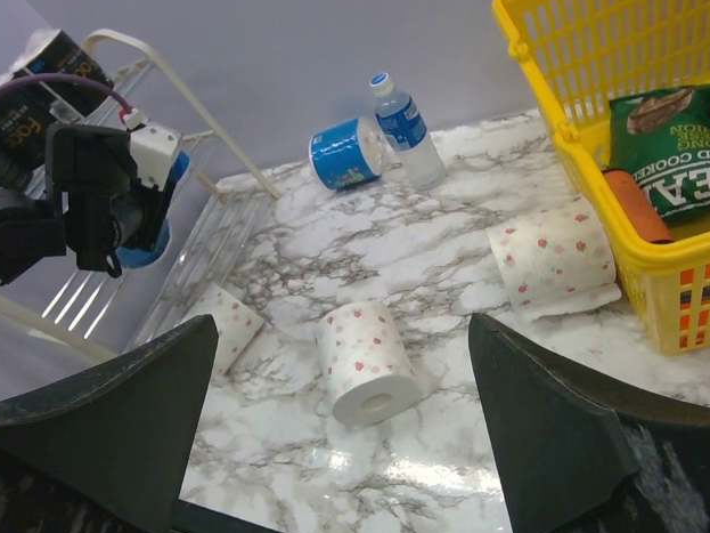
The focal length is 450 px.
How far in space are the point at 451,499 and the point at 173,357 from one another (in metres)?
0.458

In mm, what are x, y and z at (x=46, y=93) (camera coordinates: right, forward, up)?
(-454, 652, 254)

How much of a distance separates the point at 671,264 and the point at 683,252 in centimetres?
1.1

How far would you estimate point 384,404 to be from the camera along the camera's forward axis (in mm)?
543

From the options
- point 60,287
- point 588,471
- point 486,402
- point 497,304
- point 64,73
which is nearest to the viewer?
point 588,471

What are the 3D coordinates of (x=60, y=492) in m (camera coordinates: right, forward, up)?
(-0.048, 0.073, -0.037)

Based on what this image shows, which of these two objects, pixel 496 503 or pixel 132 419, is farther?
pixel 496 503

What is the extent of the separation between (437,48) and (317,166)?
0.284 meters

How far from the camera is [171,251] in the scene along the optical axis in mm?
1044

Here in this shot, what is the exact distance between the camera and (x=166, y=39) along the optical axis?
2.779 feet

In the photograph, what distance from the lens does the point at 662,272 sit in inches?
11.60

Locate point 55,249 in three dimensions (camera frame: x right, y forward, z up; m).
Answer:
(-0.283, 0.419, 0.016)

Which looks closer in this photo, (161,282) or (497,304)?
(497,304)

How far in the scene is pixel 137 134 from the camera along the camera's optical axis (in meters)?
0.488

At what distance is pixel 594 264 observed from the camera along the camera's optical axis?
478mm

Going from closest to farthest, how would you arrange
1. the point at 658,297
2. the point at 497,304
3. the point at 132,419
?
1. the point at 132,419
2. the point at 658,297
3. the point at 497,304

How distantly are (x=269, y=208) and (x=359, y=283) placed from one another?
0.352 meters

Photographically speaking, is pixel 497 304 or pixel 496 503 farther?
pixel 497 304

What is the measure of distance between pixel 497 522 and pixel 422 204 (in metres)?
0.480

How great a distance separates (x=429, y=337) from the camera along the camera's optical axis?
0.610 meters

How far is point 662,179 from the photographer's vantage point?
19.75 inches

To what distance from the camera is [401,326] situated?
64.0 cm
